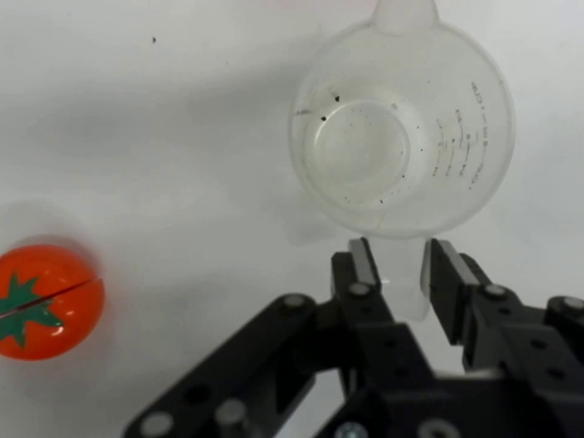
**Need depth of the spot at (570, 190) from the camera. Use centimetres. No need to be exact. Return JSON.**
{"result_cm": 28}

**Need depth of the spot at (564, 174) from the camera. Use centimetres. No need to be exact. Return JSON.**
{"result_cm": 28}

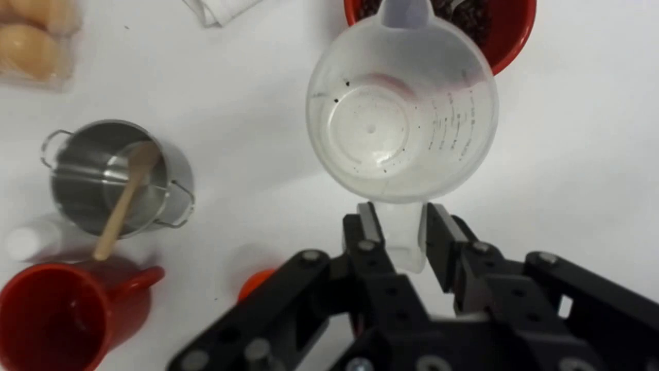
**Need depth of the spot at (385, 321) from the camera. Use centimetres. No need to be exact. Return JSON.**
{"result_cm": 9}

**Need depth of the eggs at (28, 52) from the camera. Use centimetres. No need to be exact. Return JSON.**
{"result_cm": 33}

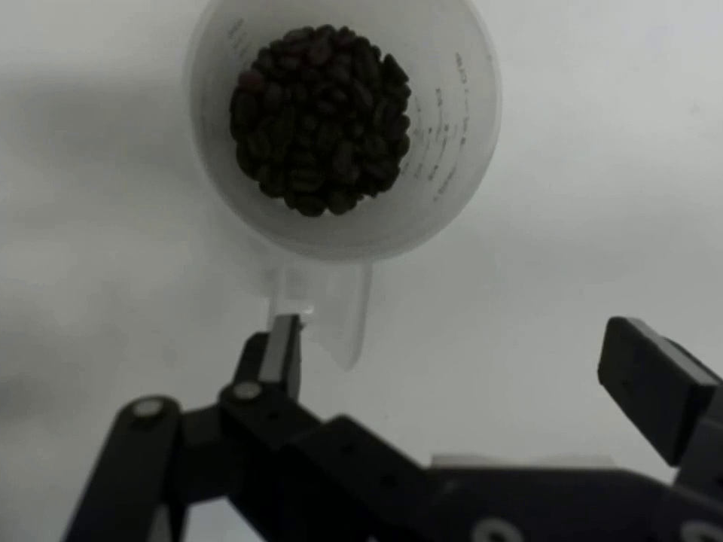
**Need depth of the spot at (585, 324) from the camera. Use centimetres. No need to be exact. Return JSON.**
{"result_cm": 26}

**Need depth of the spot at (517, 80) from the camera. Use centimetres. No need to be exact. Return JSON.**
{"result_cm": 25}

